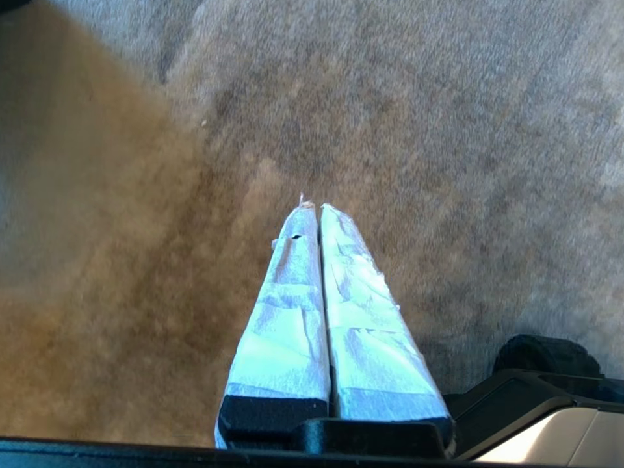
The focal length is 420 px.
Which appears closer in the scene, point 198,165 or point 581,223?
point 198,165

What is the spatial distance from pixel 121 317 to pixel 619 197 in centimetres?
68.3

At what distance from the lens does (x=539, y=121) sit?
57.6cm

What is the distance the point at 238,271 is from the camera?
549 millimetres

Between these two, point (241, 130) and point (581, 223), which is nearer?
point (241, 130)

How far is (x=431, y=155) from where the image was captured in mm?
565

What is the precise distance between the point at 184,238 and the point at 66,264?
0.525ft

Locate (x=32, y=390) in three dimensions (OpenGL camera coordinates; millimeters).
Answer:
(-378, -212, -530)

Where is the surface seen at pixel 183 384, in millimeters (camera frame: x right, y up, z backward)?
(-174, -203, -549)

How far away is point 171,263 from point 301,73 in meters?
0.299

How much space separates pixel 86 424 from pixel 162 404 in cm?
10.8

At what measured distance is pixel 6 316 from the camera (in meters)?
0.522

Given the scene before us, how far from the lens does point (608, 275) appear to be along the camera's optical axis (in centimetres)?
59.7

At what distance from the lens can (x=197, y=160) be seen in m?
0.536

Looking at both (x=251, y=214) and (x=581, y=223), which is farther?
(x=581, y=223)

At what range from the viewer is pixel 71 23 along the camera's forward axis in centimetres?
51.2

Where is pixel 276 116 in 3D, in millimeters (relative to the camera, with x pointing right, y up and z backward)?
(-47, 152, -543)

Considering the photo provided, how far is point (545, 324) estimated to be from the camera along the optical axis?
1.943ft

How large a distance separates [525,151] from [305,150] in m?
0.291

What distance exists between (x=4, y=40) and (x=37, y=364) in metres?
0.425

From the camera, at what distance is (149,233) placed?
0.535m
